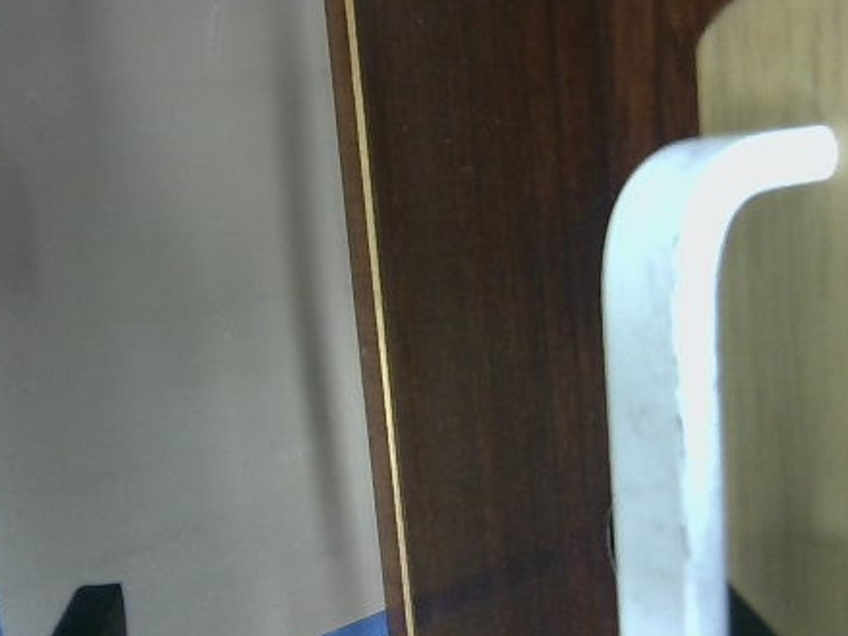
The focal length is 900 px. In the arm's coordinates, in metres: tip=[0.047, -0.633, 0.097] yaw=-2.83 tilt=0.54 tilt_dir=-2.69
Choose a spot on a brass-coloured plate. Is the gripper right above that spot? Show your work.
Brass-coloured plate: at (802, 294)
Going straight down, the gripper lands at: (183, 476)
Gap right in the image ≈ 0.038 m
Gap up in the image ≈ 0.055 m
Image right, in the arm's axes = (cos(yaw), sin(yaw)) = (cos(-2.83), sin(-2.83)) = (-0.952, -0.307)
Image up, in the arm's axes = (-sin(yaw), cos(yaw)) = (0.307, -0.952)
Move = gap right × image right + gap up × image up = 0.038 × (-0.952, -0.307) + 0.055 × (0.307, -0.952) = (-0.019, -0.064) m
New position = tip + move = (0.047, -0.633) + (-0.019, -0.064) = (0.028, -0.697) m
Length of the move = √((-0.019)² + (-0.064)²) = 0.067 m
Lined up (within 0.02 m)? 0.067 ≥ 0.02, so no
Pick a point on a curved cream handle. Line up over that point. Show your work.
Curved cream handle: at (665, 449)
Going straight down, the gripper lands at: (183, 476)
Gap right in the image ≈ 0.009 m
Gap up in the image ≈ 0.036 m
Image right, in the arm's axes = (cos(yaw), sin(yaw)) = (cos(-2.83), sin(-2.83)) = (-0.952, -0.307)
Image up, in the arm's axes = (-sin(yaw), cos(yaw)) = (0.307, -0.952)
Move = gap right × image right + gap up × image up = 0.009 × (-0.952, -0.307) + 0.036 × (0.307, -0.952) = (0.002, -0.037) m
New position = tip + move = (0.047, -0.633) + (0.002, -0.037) = (0.049, -0.670) m
Length of the move = √(0.002² + (-0.037)²) = 0.037 m
Lined up to begin with (within 0.02 m)? 0.037 ≥ 0.02, so no
